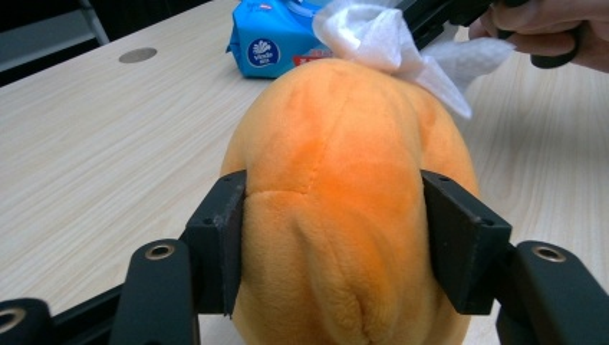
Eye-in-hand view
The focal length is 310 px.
Which of the point at x=389, y=157 and the point at x=114, y=120 is at the greater distance from the camera?
Answer: point at x=114, y=120
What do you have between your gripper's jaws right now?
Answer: A soft, orange plush object is between the two black jaws.
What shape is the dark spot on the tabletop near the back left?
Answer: It is round, looking like an oval from this angle.
What's the depth of the wipe at pixel x=374, y=36 in this frame in m?
Answer: 0.125
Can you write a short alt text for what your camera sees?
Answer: A robot gripper's view of an orange plush object on a light wooden table, with a white wipe and a blue packet behind it.
